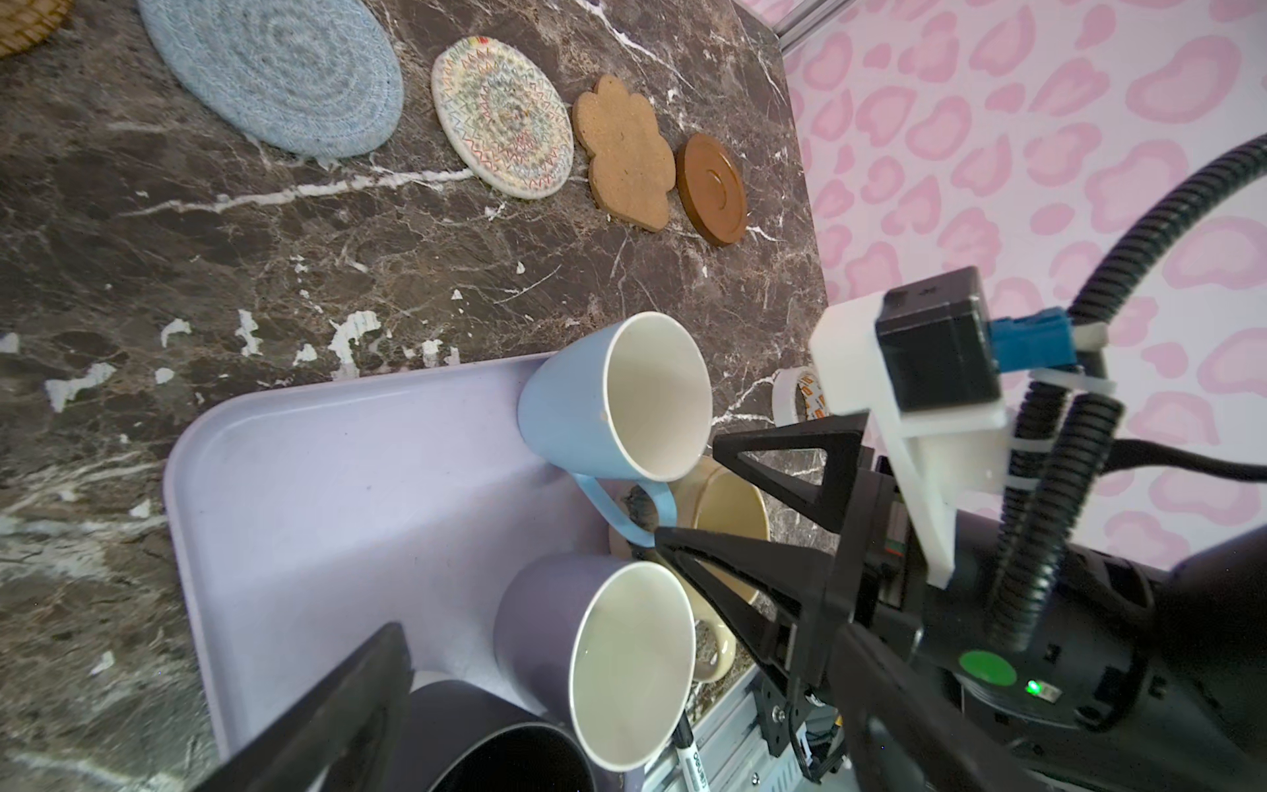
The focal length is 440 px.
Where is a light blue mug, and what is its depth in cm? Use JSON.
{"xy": [596, 394], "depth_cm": 20.9}
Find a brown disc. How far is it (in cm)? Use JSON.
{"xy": [710, 183], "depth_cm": 46.6}
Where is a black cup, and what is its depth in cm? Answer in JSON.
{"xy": [472, 744], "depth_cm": 15.1}
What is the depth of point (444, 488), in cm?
25.4
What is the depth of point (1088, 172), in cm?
50.4
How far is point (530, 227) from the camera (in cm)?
31.9
